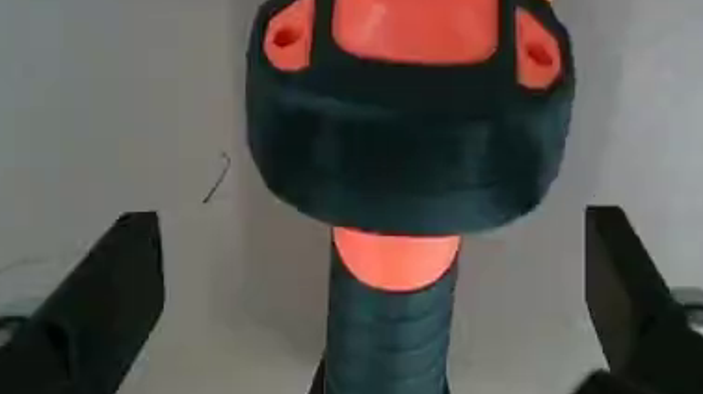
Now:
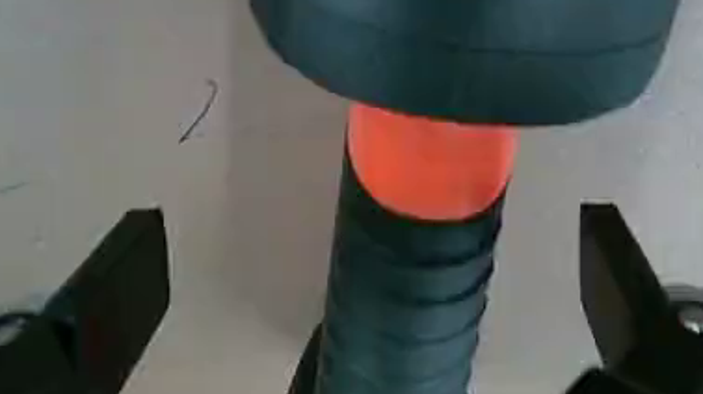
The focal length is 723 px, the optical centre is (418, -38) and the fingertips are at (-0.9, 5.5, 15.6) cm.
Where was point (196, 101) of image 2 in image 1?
[212, 170]
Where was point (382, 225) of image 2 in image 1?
[361, 297]
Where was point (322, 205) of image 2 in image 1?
[321, 261]
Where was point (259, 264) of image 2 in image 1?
[273, 300]
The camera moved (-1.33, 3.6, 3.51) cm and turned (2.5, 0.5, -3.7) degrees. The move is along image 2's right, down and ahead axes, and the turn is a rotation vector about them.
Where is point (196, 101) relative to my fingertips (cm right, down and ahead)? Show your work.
In image 1: (212, 170)
Lens distortion: small
Corrected for the turn = (212, 170) rotated by (-2.5, -0.5, 3.7) degrees = (188, 191)
Shift in y = 191 - 101 = 90 px
Pixels from centre = 191 - (-38) = 229 px
Depth = (focal length · move down - pixels from centre · move ahead) / shift = (723 · 3.6 - 229 · 3.51) / 90 = (2602.8 - 803.79) / 90 = 1799.01 / 90 = 20.0 cm
Right of the camera = (x - centre x) · depth / focal length = (196 - 418) · 20.0 / 723 = -6.1 cm
Down from the camera = (y - centre y) · depth / focal length = (101 - (-38)) · 20.0 / 723 = 3.8 cm
Offset = (right, down, depth) - fingertips = (-6.1, 3.8, 20.0) - (-0.9, 5.5, 15.6) = (-5.2, -1.7, 4.4) cm
Would closing now pinch that exact spot? no
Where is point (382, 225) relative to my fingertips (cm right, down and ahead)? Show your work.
In image 1: (361, 297)
Lens distortion: small
Corrected for the turn = (361, 297) rotated by (-2.5, -0.5, 3.7) degrees = (330, 332)
Shift in y = 332 - 225 = 107 px
Pixels from centre = 332 - (-38) = 370 px
Depth = (focal length · move down - pixels from centre · move ahead) / shift = (723 · 3.6 - 370 · 3.51) / 107 = (2602.8 - 1298.7) / 107 = 1304.1 / 107 = 12.2 cm
Right of the camera = (x - centre x) · depth / focal length = (382 - 418) · 12.2 / 723 = -0.6 cm
Down from the camera = (y - centre y) · depth / focal length = (225 - (-38)) · 12.2 / 723 = 4.4 cm
Offset = (right, down, depth) - fingertips = (-0.6, 4.4, 12.2) - (-0.9, 5.5, 15.6) = (0.3, -1.1, -3.4) cm
Would closing now pinch that exact spot? maybe
